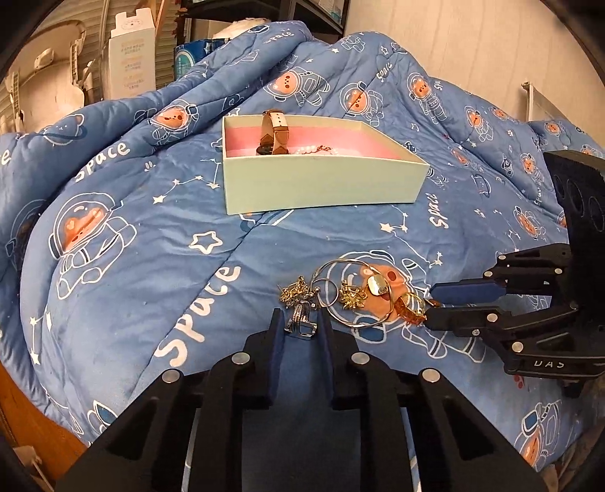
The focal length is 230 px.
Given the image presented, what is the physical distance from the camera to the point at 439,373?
0.065 metres

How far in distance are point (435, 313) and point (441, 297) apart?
28 mm

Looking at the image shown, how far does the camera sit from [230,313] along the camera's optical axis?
0.382ft

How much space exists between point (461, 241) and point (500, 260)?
0.071 metres

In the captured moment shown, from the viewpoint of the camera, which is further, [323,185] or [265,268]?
[323,185]

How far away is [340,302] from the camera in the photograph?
0.135m

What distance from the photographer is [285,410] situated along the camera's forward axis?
0.084 m

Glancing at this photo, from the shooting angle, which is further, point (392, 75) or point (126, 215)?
point (392, 75)

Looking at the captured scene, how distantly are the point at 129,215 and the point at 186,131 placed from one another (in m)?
0.183

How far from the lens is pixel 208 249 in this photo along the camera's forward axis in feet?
0.483

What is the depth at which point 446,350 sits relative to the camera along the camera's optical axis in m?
0.112

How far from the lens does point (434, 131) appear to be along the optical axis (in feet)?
1.459

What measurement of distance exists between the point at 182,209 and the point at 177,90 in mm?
259

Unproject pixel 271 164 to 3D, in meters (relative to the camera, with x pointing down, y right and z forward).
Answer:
(-0.065, -0.022, 0.158)

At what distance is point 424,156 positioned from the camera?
0.376 meters

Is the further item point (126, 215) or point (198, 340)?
point (126, 215)

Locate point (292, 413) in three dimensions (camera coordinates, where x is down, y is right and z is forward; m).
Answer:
(0.068, -0.004, 0.083)
